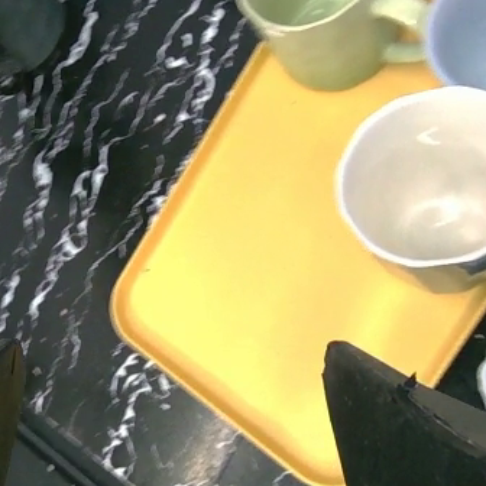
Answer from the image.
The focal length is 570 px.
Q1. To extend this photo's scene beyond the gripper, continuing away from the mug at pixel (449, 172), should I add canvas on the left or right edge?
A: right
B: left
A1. B

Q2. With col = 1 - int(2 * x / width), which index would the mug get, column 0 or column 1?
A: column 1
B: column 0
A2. B

